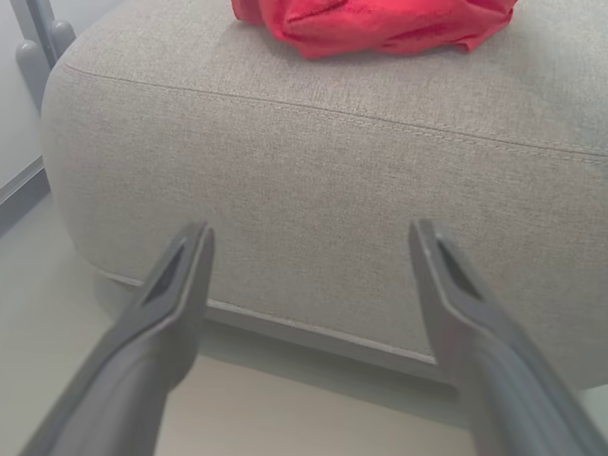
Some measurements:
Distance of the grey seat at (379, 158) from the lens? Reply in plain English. 33.2 cm or so.
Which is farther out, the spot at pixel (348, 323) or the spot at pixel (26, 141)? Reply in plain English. My answer is the spot at pixel (26, 141).
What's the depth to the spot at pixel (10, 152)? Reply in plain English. It's 69.3 cm away.
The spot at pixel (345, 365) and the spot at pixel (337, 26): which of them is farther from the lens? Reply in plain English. That would be the spot at pixel (345, 365).
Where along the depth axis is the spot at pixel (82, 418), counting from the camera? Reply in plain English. I'd say 6.4 cm.
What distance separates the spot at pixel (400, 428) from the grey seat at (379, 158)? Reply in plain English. Somewhere around 32.3 cm.
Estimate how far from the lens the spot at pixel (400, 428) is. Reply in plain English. Somewhere near 52.0 cm.
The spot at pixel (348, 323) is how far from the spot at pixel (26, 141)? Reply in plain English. Somewhere around 56.6 cm.
